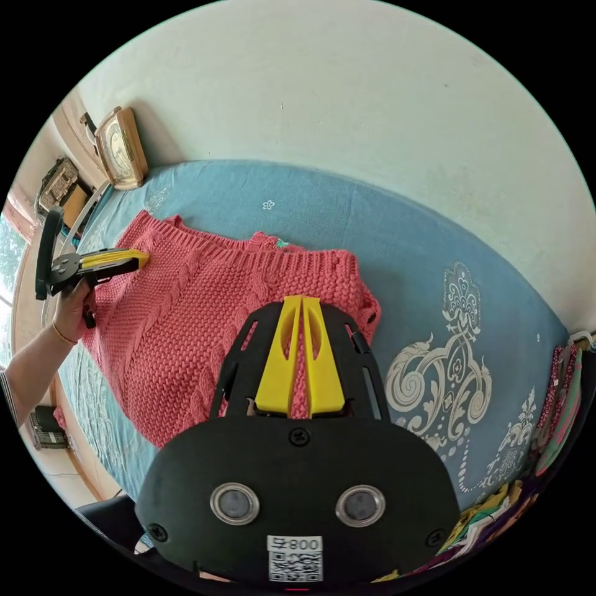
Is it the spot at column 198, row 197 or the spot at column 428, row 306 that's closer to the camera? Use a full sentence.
In the comparison between the spot at column 198, row 197 and the spot at column 428, row 306, the closer to the camera is the spot at column 428, row 306.
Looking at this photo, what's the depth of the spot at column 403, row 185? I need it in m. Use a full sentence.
Looking through the camera, the spot at column 403, row 185 is about 0.299m away.
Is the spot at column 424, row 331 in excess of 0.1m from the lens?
Yes
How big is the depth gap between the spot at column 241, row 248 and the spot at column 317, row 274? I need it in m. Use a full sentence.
Relative to the spot at column 317, row 274, the spot at column 241, row 248 is further back by 0.064m.
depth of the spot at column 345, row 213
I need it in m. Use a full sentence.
The spot at column 345, row 213 lies at roughly 0.290m from the camera.
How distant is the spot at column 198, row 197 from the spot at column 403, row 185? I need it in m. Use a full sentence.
The segment joining the spot at column 403, row 185 and the spot at column 198, row 197 has a length of 0.482m.
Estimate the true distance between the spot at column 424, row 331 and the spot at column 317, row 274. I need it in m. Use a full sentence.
The distance separating the spot at column 424, row 331 and the spot at column 317, row 274 is roughly 0.193m.
